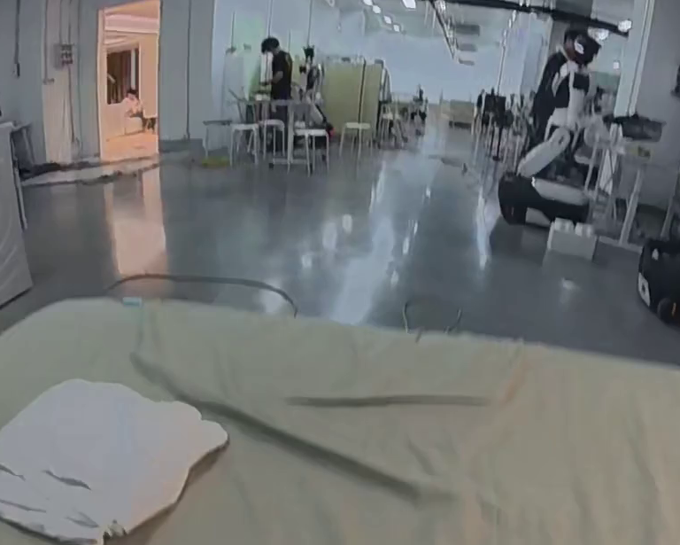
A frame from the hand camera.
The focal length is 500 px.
Input: the depth at the point at (219, 71) in m?
Output: It's 6.25 m away.
Input: If I'm looking through this camera, how far away is the point at (500, 480) in m?
Output: 0.49 m or so.
Input: Find the real distance, not the image one, between the point at (447, 9) and the point at (320, 498). Give it in m.
Output: Best guess: 6.77 m.
Input: Identify the one closer to the camera: the point at (616, 7) or the point at (112, 221).
Output: That's the point at (112, 221).
Input: Q: distance between the point at (500, 480) and the point at (616, 7) in m?
Output: About 6.95 m.
Input: In this image, is the point at (289, 462) over 0.3 m away from the camera?
Output: yep
Input: I want to know how far the point at (320, 498) is from the camera. Give it in m.
Output: About 0.47 m.
Input: What's the depth of the point at (447, 9) in this frame in m?
Output: Depth: 6.00 m.
